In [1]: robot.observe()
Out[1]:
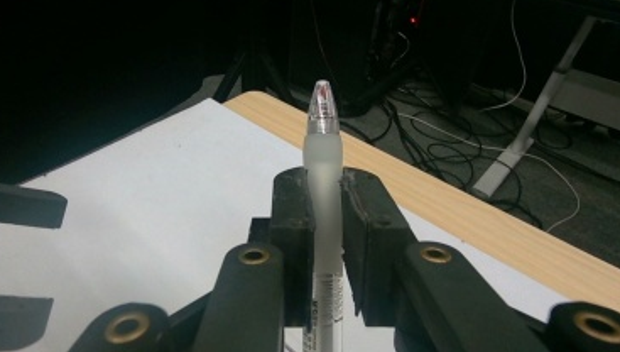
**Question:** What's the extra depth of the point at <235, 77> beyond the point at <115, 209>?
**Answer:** About 42.4 inches

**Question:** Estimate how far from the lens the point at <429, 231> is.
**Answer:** About 15.2 inches

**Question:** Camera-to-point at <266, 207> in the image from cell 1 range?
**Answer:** About 15.5 inches

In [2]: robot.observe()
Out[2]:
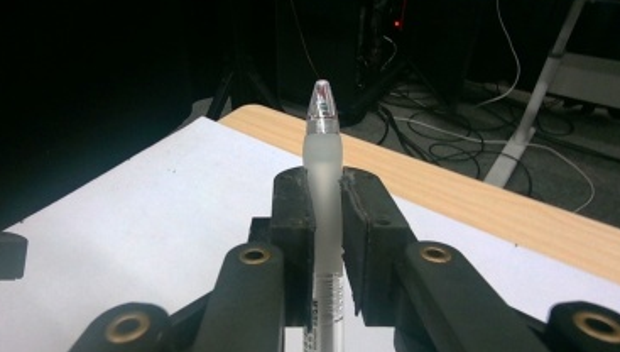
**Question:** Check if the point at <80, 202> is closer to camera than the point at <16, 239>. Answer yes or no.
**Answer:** No

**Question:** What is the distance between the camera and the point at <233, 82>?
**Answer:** About 55.5 inches

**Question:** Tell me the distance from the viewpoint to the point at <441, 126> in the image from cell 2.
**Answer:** About 65.1 inches

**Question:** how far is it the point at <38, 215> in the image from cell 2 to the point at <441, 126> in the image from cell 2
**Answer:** About 62.2 inches

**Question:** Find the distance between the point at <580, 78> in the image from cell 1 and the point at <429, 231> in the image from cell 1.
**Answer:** About 52.3 inches

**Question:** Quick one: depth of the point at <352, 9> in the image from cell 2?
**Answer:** About 52.1 inches

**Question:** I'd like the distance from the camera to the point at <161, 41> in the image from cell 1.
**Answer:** About 31.7 inches

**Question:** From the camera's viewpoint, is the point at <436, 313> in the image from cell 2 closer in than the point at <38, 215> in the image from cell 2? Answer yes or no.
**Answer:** Yes

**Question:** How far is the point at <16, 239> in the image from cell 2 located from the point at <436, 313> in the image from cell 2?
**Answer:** About 8.2 inches

